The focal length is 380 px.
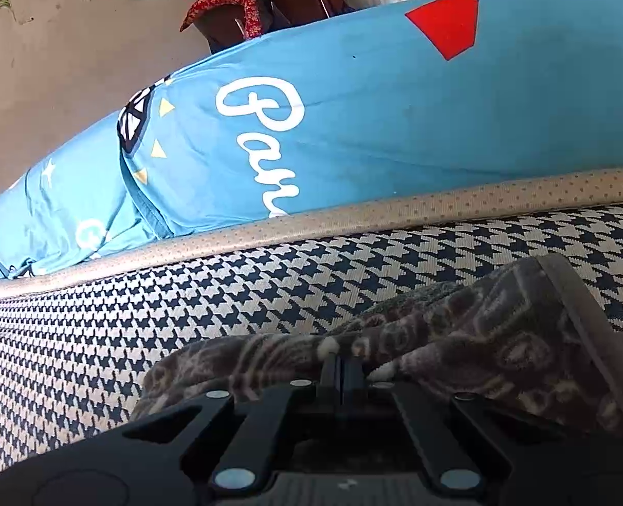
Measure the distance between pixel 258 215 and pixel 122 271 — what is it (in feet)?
0.622

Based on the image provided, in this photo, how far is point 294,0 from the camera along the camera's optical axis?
1.183m

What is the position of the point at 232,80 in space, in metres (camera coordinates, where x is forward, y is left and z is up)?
(0.321, 0.075, 0.158)

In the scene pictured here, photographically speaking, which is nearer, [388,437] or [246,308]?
[388,437]

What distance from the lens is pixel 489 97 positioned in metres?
0.255

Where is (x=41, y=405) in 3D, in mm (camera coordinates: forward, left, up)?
(281, 265, -139)

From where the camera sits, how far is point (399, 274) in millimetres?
244

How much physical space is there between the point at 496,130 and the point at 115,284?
1.337 feet

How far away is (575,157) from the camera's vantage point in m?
0.243

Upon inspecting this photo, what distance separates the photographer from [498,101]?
0.253m

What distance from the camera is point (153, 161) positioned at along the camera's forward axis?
37.7 centimetres

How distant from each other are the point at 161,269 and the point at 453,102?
315 mm

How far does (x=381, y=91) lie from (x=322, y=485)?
0.288 metres

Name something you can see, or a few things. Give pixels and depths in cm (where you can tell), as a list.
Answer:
- garment [508,341]
- blue printed duvet [395,115]: 28.5 cm

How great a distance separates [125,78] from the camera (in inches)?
55.40

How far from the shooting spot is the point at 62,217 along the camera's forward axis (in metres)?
0.464

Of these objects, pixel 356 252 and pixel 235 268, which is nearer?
pixel 356 252

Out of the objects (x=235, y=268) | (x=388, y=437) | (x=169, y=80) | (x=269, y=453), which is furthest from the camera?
(x=169, y=80)
